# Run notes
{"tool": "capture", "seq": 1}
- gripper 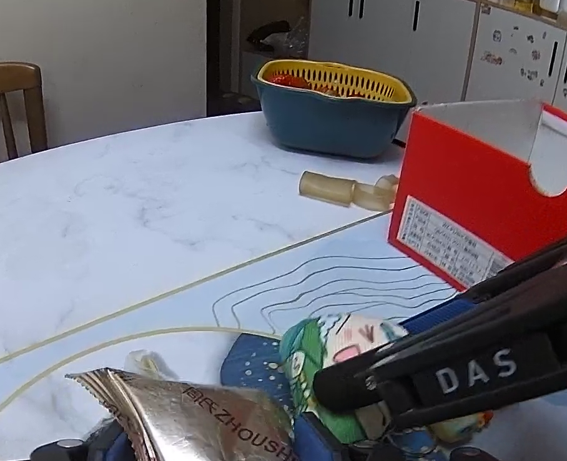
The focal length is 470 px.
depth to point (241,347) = 9.9 inches
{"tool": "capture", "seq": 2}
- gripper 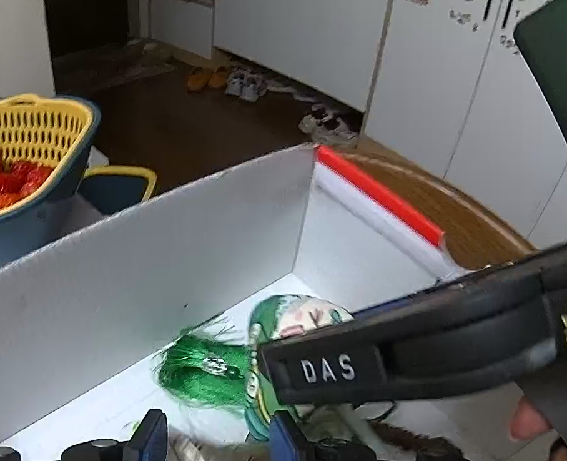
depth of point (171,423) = 9.3 inches
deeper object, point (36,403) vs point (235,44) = point (235,44)
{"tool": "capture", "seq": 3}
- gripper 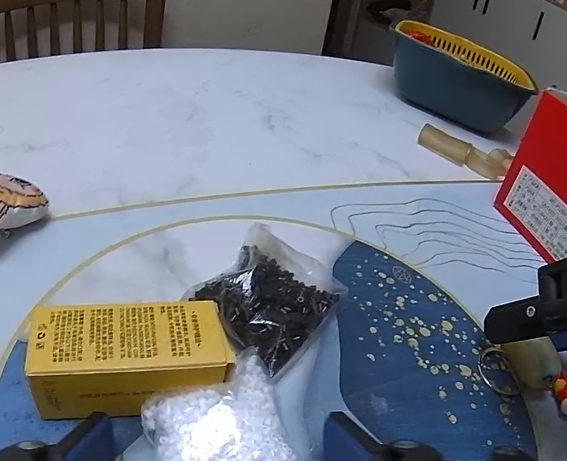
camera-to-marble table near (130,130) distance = 13.0 inches
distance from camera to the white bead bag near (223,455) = 5.0 inches
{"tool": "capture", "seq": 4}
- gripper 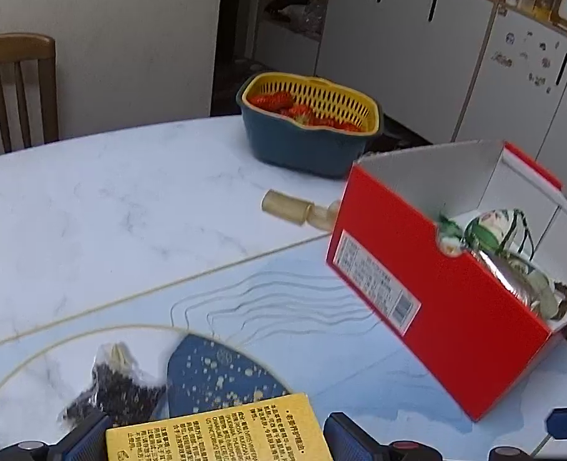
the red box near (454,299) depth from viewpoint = 12.8 inches
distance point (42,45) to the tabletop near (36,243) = 30.2 inches
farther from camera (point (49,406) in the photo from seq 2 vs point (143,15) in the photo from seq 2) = point (143,15) in the photo from seq 2
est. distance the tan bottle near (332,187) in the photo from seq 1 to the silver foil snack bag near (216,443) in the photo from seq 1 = 12.3 inches
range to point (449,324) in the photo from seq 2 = 3.6 inches
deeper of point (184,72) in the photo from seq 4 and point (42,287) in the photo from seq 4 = point (184,72) in the photo from seq 4
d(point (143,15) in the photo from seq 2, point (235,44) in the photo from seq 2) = 31.9 inches
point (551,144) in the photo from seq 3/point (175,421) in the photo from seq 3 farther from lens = point (551,144) in the photo from seq 3
